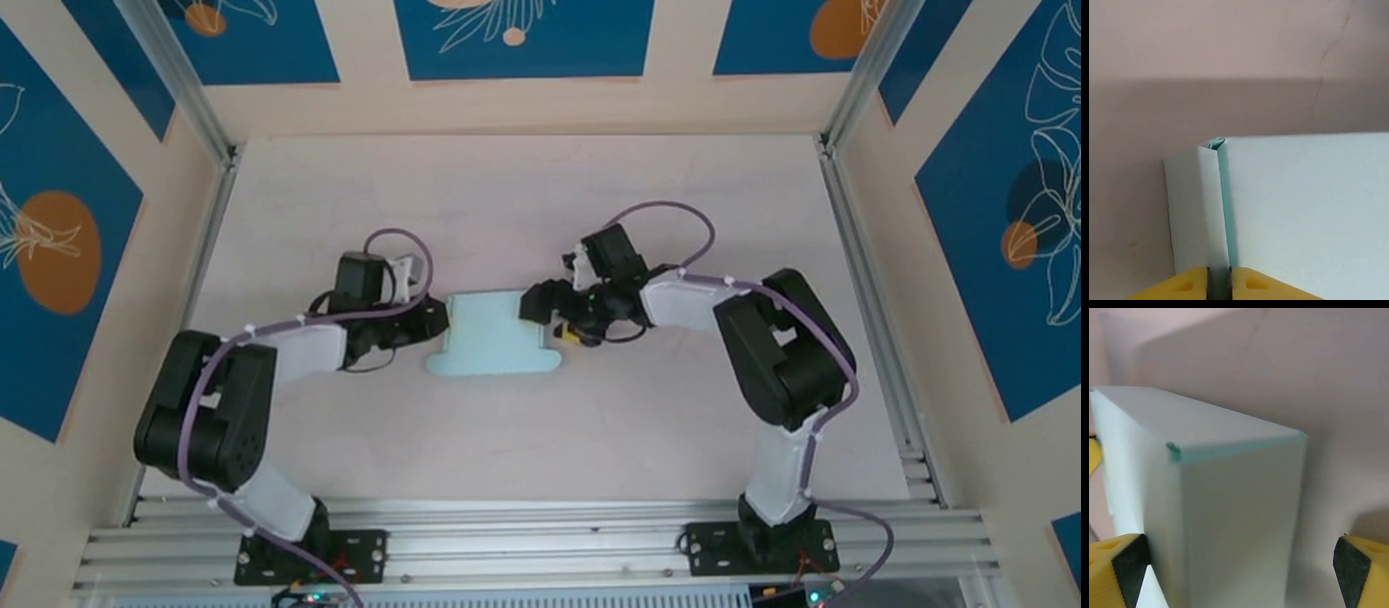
The camera sees the paper box at 1340,205 at a depth of 12 cm.
Lining the jaws up with the paper box at 1340,205 requires a translation of 4 cm right and 1 cm up.
